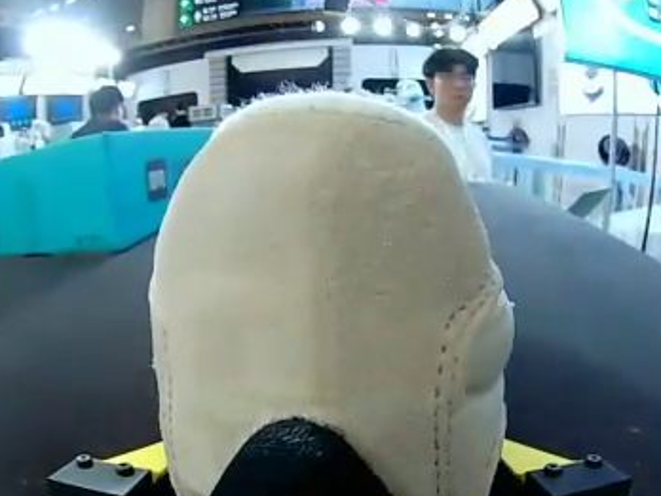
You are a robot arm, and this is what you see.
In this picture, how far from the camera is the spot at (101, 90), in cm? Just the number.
176.5
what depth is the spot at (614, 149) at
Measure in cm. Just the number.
116.1
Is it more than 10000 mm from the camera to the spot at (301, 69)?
No.
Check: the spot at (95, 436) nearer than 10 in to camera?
Yes.
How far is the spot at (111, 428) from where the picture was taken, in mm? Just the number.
151
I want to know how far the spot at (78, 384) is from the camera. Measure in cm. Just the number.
18.1
